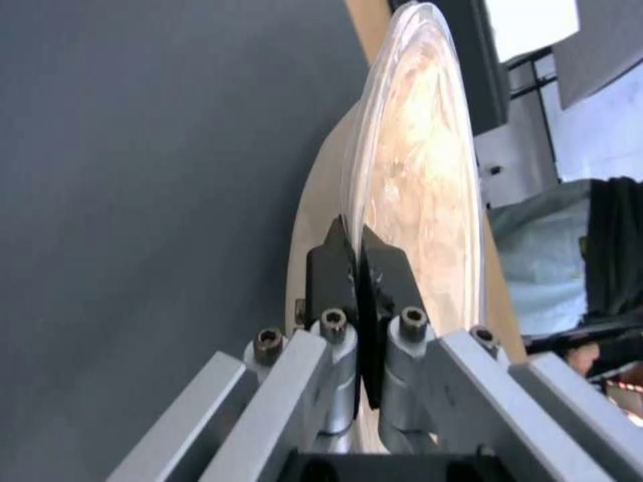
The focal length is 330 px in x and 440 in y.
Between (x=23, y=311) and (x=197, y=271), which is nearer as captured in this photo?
(x=23, y=311)

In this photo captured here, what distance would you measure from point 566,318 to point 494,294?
0.697 m

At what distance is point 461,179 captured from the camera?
0.210 meters

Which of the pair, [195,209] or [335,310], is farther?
[195,209]

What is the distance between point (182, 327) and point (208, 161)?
65mm

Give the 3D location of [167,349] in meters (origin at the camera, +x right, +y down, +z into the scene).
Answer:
(-0.067, 0.035, 0.142)

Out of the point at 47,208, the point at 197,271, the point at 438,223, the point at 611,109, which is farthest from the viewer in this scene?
the point at 611,109

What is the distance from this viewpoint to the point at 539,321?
1.107 meters

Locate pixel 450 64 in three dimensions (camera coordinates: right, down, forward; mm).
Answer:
(79, -82, 197)

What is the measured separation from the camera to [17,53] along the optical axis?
11.2 centimetres

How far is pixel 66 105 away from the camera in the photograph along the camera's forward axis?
122 mm

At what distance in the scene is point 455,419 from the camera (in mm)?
78

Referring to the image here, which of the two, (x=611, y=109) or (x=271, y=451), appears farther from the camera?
(x=611, y=109)

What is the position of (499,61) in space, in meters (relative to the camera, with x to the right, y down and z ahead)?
(0.223, -0.170, 0.402)

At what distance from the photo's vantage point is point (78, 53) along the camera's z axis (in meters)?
0.127

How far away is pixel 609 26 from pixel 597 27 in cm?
5.4

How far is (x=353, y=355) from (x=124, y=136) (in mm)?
118

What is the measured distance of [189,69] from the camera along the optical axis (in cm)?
16.7

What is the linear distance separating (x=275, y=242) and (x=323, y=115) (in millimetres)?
100

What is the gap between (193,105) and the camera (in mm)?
167

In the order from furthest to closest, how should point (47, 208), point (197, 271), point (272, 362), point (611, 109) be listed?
point (611, 109) > point (197, 271) > point (47, 208) > point (272, 362)

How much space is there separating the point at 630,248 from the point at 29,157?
1319 mm

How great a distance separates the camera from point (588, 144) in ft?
7.530
